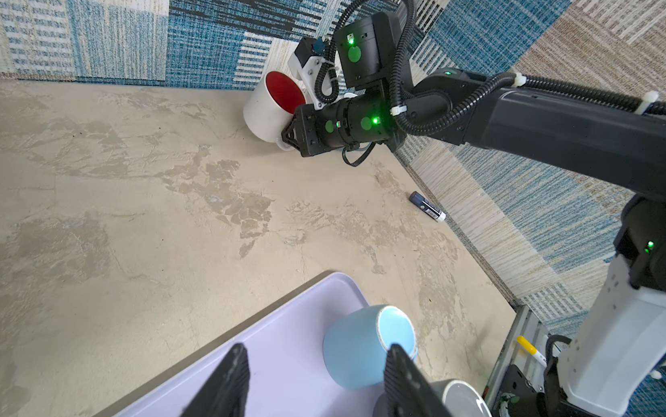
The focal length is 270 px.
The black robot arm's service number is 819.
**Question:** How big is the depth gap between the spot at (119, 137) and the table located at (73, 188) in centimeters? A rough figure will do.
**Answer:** Approx. 7 centimeters.

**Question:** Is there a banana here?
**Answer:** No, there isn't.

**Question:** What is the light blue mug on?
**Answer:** The light blue mug is on the pale lavender tray.

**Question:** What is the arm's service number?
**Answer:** The arm's service number is 819.

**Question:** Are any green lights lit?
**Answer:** Yes, on the robot arm.

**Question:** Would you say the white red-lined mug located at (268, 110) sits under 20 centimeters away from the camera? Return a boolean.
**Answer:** False

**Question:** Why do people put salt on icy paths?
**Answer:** Salt lowers the freezing point of water, so it helps the ice melt.

